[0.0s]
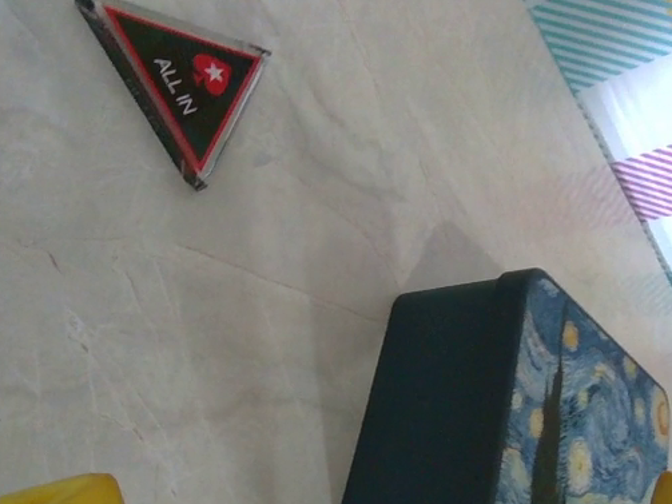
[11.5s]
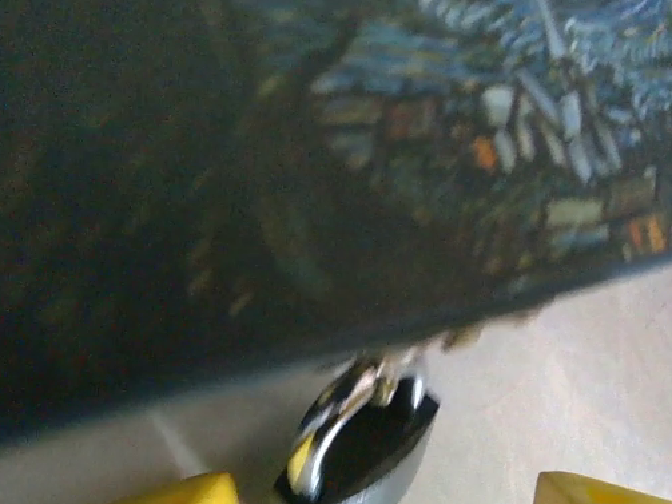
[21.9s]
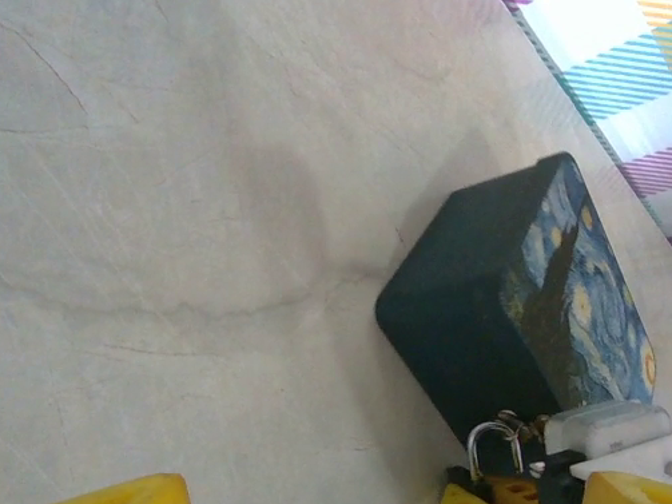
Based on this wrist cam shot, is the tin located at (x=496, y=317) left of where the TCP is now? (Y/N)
N
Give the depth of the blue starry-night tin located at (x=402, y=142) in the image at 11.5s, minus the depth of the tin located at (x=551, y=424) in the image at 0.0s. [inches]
-6.6
